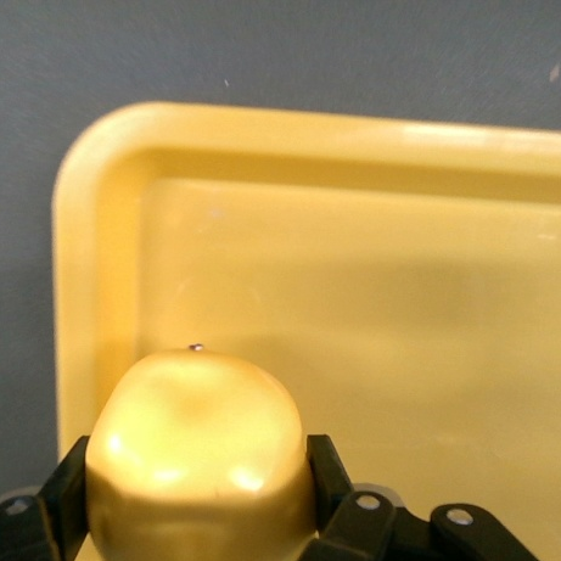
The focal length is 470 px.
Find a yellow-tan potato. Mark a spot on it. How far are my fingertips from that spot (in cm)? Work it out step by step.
Where the fingertips would meet: pixel (206, 475), depth ~ 16.4 cm
Yellow-tan potato: pixel (196, 438), depth ~ 13.1 cm
Forward = object depth - fingertip depth = 13.1 - 16.4 = -3.3 cm
Right of the fingertips ~ -0.1 cm
Down from the fingertips ~ -2.3 cm
Straight-line distance = sqrt(forward**2 + right**2 + down**2) = sqrt((-3.3)**2 + (-0.1)**2 + (-2.3)**2) = 4.0 cm
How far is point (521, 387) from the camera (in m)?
0.21
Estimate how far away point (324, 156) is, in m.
0.17
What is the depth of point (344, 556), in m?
0.09
